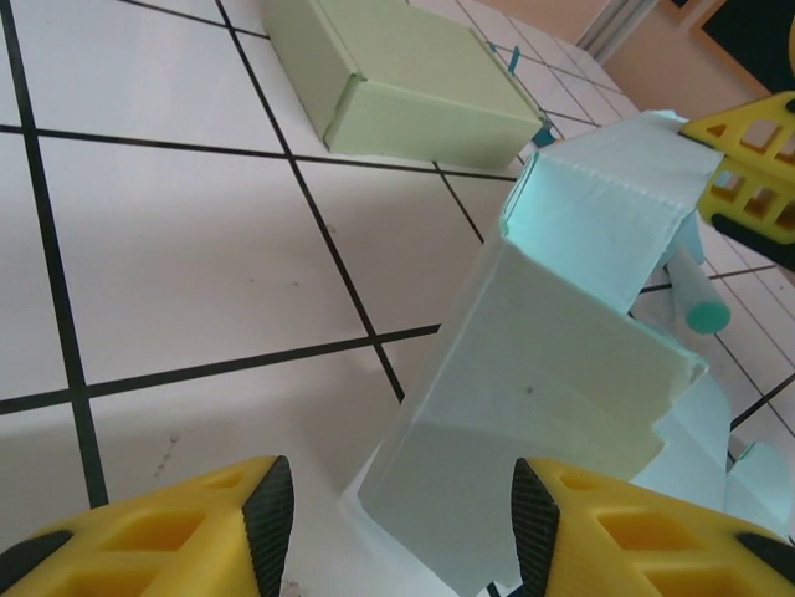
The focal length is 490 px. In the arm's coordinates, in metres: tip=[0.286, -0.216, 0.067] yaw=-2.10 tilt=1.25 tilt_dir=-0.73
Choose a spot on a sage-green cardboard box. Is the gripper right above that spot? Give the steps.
Sage-green cardboard box: at (390, 80)
Spot straight below the gripper: (289, 556)
Gap right in the image ≈ 0.002 m
Gap up in the image ≈ 0.202 m
Image right, in the arm's axes = (cos(yaw), sin(yaw)) = (cos(-2.10), sin(-2.10)) = (-0.505, -0.863)
Image up, in the arm's axes = (-sin(yaw), cos(yaw)) = (0.863, -0.505)
Move = gap right × image right + gap up × image up = 0.002 × (-0.505, -0.863) + 0.202 × (0.863, -0.505) = (0.173, -0.104) m
Target = tip + move = (0.286, -0.216) + (0.173, -0.104) = (0.459, -0.320) m
Length of the move = √(0.173² + (-0.104)²) = 0.202 m
Lined up (within 0.02 m)? 0.202 ≥ 0.02, so no
